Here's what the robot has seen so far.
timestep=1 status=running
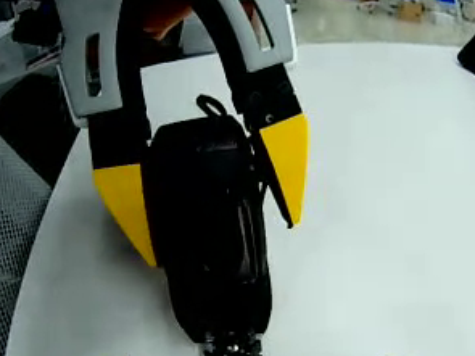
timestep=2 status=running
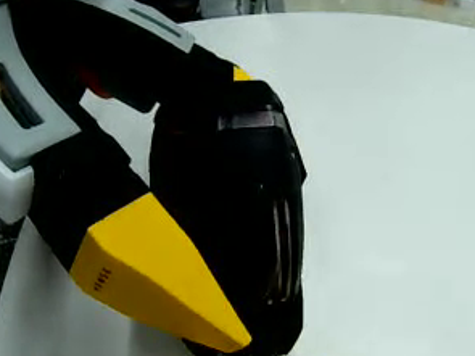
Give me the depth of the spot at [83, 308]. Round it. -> Approx. 0.15 meters.
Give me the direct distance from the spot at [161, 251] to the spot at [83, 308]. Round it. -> Approx. 0.11 meters.
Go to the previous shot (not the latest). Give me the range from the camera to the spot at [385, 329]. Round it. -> Approx. 0.15 meters.
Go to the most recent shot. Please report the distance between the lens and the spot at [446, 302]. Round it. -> Approx. 0.14 meters.
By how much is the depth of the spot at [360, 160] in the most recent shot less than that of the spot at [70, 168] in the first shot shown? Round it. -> 0.08 meters.
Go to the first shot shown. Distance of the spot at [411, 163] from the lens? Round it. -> Approx. 0.26 meters.
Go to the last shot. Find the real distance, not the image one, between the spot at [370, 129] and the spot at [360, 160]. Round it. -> Approx. 0.04 meters.
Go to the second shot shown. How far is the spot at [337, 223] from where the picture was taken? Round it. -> Approx. 0.18 meters.
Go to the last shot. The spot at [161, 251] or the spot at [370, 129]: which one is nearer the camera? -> The spot at [161, 251].
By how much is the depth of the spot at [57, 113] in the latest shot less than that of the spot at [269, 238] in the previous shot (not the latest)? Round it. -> 0.13 meters.
